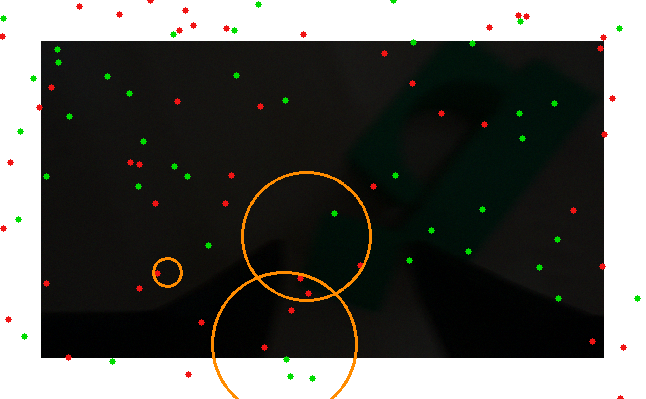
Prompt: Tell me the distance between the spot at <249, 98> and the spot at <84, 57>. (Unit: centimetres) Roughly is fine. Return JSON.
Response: {"answer_cm": 9}

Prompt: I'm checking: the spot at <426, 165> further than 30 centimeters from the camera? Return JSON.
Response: {"answer": false}

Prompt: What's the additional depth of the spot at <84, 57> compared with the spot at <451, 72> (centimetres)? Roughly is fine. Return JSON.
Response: {"answer_cm": 4}

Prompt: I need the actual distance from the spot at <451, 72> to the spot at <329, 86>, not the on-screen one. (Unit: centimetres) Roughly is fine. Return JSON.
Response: {"answer_cm": 5}

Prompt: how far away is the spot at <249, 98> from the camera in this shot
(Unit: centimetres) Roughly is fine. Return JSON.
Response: {"answer_cm": 14}

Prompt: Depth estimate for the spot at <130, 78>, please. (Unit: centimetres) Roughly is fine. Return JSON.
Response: {"answer_cm": 14}

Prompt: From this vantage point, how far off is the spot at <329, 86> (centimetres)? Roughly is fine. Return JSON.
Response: {"answer_cm": 13}

